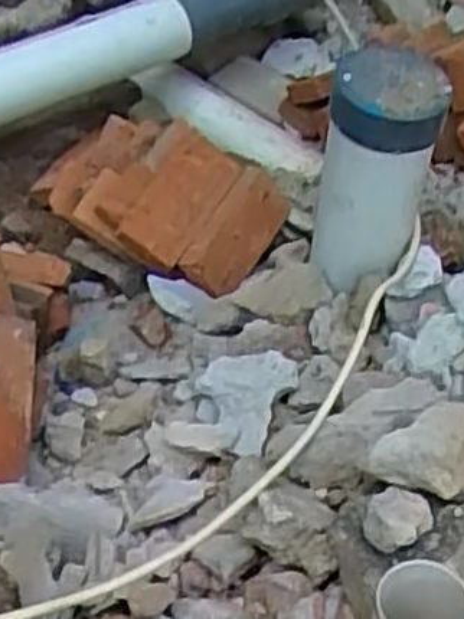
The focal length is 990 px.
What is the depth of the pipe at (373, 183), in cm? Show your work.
Edge pixels: (391, 45), (350, 290)
True span ≈ 27.2 cm
Apparent span = sqrt((391 - 350)^2 + (290 - 45)^2) = 248 px
Distance from the camera = focal length * true span / apparent span = 990 * 27.2 / 248 = 108.6 cm
